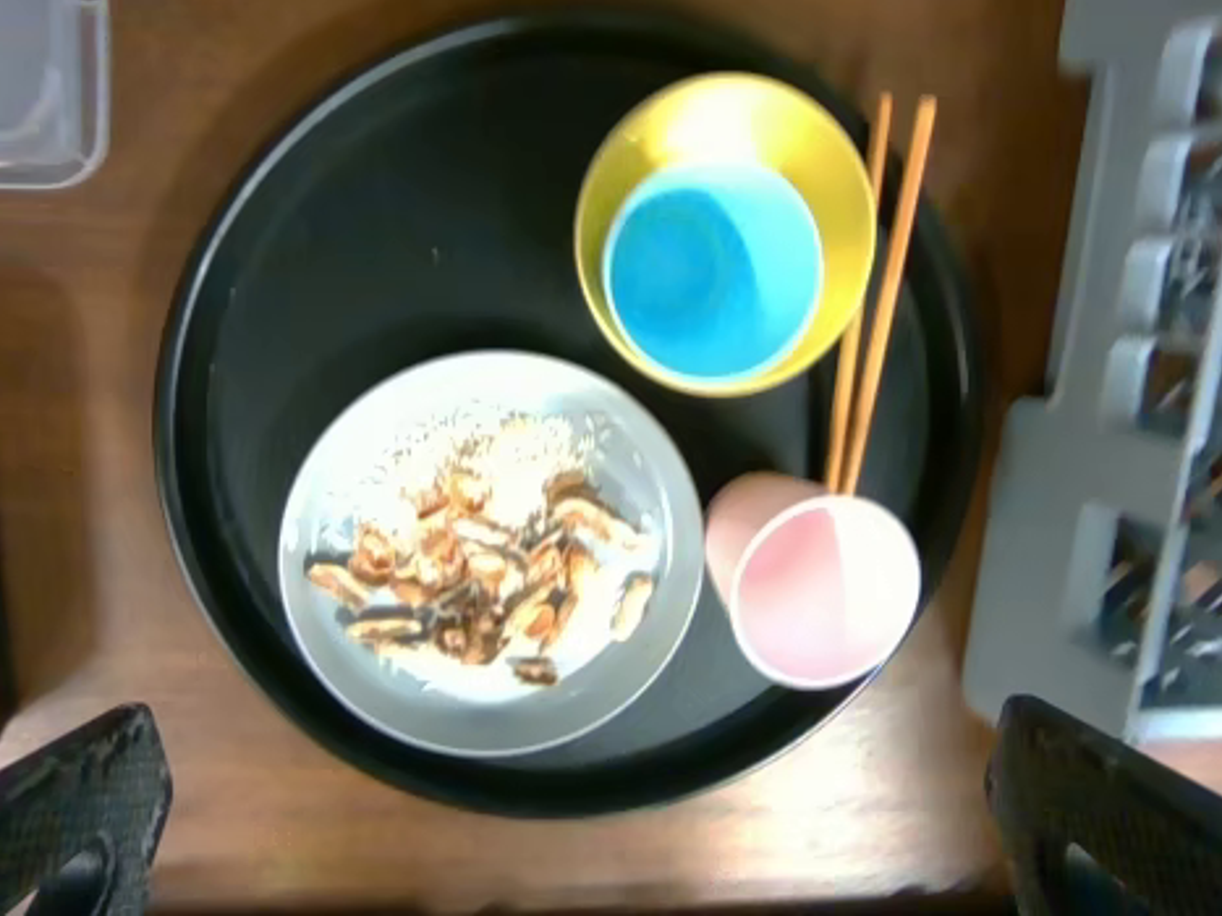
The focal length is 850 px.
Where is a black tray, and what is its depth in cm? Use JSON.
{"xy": [383, 260], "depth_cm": 36.1}
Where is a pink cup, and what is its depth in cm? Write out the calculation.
Position in the image: (812, 561)
Edge pixels: (813, 485), (813, 687)
Apparent span = 687 - 485 = 202 px
True span ~ 8.1 cm
Distance from the camera = focal length * true span / apparent span = 850 * 8.1 / 202 = 34.1 cm
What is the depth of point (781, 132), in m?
0.332
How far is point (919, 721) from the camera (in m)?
0.450
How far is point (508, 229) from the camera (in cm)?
36.5
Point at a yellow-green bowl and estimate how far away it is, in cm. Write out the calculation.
Position in the image: (731, 116)
Edge pixels: (574, 235), (875, 235)
Apparent span = 875 - 574 = 301 px
True span ~ 12.2 cm
Distance from the camera = focal length * true span / apparent span = 850 * 12.2 / 301 = 34.5 cm
